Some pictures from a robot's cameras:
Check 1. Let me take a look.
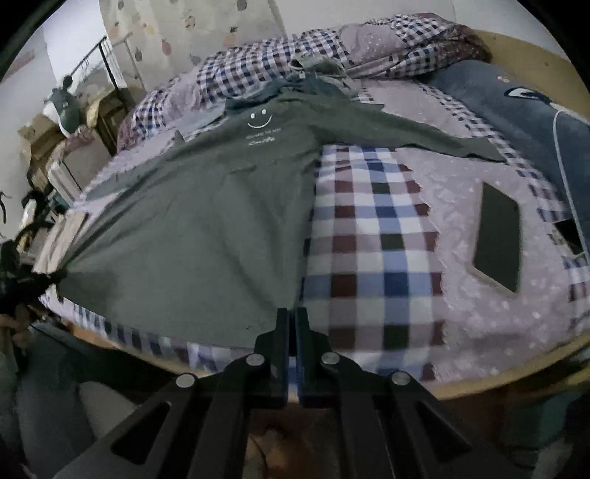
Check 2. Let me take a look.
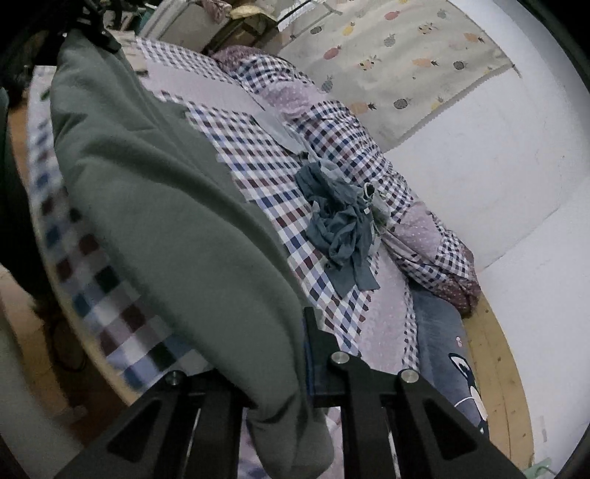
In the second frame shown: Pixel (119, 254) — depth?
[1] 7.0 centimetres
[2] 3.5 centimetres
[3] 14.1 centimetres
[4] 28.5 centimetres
[1] 7.0 centimetres
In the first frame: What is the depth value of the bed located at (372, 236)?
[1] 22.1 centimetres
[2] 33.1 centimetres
[1] 22.1 centimetres
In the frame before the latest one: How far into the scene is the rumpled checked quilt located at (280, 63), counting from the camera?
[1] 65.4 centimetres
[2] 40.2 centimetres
[1] 65.4 centimetres
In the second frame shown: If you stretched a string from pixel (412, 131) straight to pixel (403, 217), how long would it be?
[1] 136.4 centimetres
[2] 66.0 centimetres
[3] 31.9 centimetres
[2] 66.0 centimetres
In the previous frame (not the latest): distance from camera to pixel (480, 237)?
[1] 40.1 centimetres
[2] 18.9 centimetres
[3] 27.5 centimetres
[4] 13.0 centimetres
[2] 18.9 centimetres
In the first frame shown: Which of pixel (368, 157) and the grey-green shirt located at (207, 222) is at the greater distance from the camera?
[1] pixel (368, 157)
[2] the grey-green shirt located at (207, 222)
[1] pixel (368, 157)
